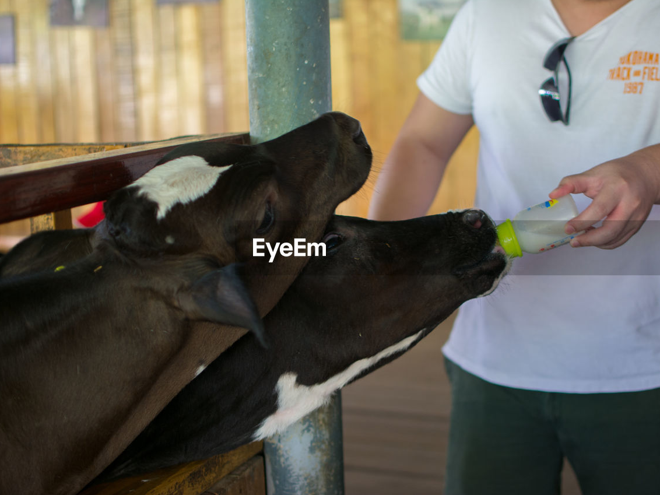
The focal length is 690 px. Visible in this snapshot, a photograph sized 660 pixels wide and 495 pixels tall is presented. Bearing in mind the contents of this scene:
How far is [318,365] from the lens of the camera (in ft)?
3.60

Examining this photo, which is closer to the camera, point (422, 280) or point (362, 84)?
point (422, 280)

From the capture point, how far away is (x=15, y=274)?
1070 millimetres

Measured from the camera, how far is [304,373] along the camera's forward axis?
1093 mm

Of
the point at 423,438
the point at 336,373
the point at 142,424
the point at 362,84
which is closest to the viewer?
the point at 142,424

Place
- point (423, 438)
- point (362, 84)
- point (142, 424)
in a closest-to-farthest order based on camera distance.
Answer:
point (142, 424)
point (423, 438)
point (362, 84)

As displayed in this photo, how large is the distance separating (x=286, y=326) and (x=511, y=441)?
64cm

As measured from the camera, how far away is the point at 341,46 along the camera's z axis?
16.4 feet

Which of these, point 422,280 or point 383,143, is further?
point 383,143

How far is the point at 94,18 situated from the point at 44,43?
512 millimetres

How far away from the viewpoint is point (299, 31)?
1.12 metres

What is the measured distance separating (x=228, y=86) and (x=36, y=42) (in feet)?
5.85

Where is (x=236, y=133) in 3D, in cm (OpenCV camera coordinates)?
(-16, -20, 123)

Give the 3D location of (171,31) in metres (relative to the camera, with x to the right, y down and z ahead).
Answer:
(-1.24, -1.70, 5.49)

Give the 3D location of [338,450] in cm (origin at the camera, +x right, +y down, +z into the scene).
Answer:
(2, 37, 125)

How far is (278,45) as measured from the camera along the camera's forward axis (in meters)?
1.12

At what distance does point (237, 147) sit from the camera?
1.00 metres

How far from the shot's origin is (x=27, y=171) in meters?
0.82

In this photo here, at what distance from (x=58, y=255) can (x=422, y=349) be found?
11.0ft

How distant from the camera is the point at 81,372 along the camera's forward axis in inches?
33.3

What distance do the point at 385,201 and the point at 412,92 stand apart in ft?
11.7

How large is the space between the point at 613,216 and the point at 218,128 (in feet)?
15.8

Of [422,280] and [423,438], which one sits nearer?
[422,280]
